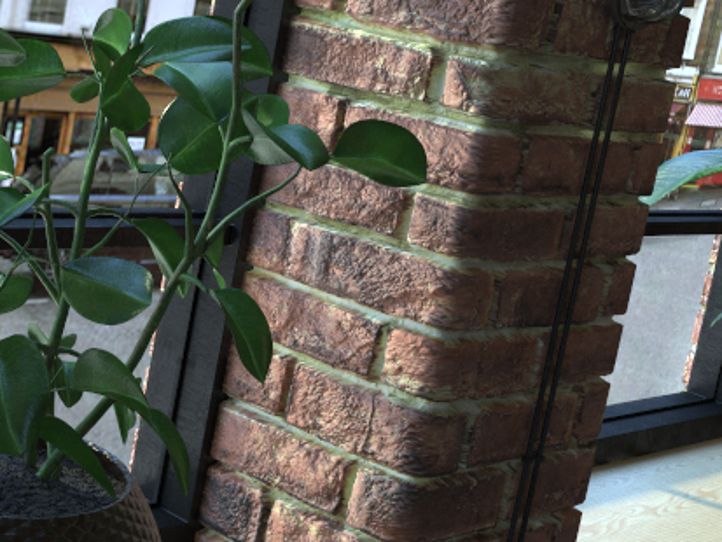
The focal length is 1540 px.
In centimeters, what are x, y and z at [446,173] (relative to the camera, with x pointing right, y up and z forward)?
(7, 9, 136)

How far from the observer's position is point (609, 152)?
1.49 metres

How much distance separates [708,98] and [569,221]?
86cm

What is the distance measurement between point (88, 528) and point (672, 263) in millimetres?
1425

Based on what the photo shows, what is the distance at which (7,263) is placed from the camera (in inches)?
52.6

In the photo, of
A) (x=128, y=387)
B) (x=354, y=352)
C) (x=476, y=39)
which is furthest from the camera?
(x=354, y=352)

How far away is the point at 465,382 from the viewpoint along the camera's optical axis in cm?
140

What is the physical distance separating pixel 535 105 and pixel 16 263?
0.51m

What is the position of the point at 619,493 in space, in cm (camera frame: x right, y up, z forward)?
(34, -29, 208)

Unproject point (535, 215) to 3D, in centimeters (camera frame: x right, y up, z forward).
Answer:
(16, 5, 142)

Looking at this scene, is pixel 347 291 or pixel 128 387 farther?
pixel 347 291

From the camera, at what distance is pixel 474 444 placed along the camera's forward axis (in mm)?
1445

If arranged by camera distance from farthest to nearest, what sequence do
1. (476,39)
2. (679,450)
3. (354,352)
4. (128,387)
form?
1. (679,450)
2. (354,352)
3. (476,39)
4. (128,387)

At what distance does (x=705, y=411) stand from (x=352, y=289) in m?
1.16

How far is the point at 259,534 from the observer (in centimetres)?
151

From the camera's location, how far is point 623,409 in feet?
7.54

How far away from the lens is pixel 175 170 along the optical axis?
1.22 meters

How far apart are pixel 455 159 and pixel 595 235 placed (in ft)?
0.73

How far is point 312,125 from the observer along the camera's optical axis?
4.76 ft

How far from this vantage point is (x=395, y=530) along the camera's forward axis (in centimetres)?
141

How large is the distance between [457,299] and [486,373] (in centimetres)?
10

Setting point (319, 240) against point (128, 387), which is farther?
point (319, 240)
